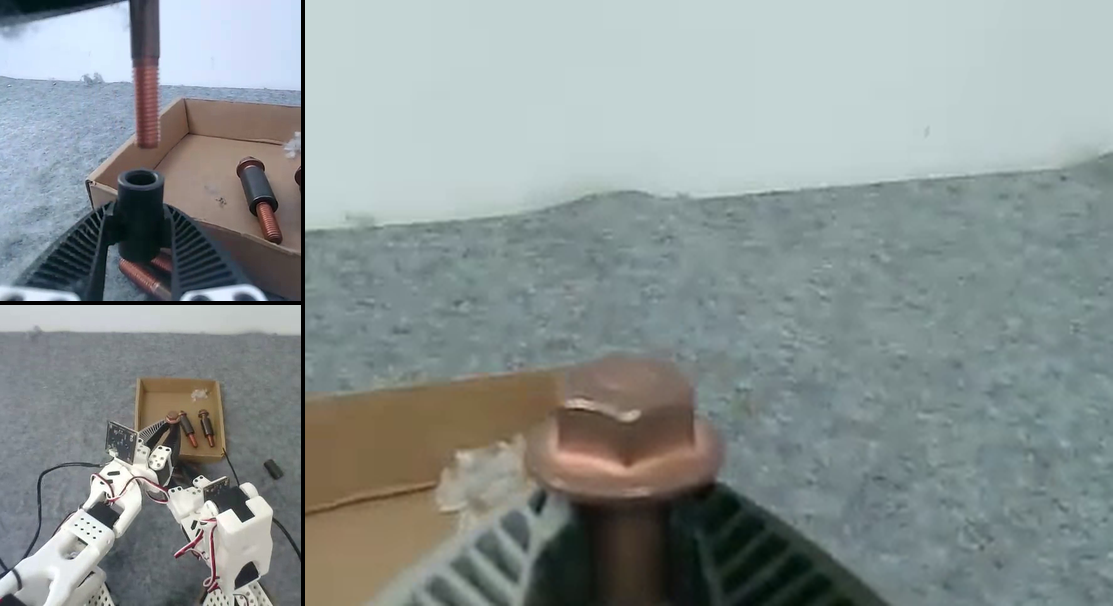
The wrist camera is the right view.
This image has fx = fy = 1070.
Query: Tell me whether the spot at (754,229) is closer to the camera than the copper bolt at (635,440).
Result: No.
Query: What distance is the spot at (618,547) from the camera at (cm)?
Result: ~11.8cm.
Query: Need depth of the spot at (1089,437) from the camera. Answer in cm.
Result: ~42.9cm.
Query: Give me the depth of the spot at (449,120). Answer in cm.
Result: ~44.8cm.
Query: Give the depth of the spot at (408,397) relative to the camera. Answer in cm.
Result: ~30.2cm.
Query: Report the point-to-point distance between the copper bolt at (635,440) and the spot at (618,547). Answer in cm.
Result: ~1.3cm.
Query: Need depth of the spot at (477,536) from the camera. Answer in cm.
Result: ~11.2cm.
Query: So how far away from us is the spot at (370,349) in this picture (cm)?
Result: ~37.7cm.
